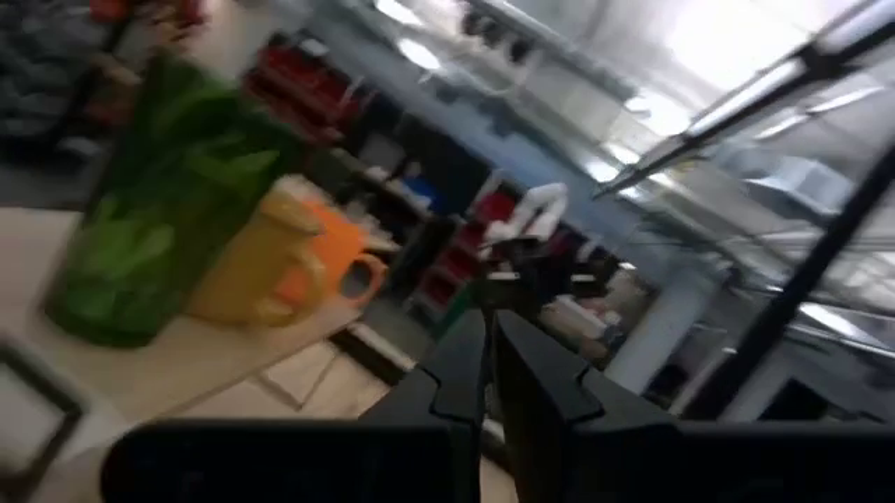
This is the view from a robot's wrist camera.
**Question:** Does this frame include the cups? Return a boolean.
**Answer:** true

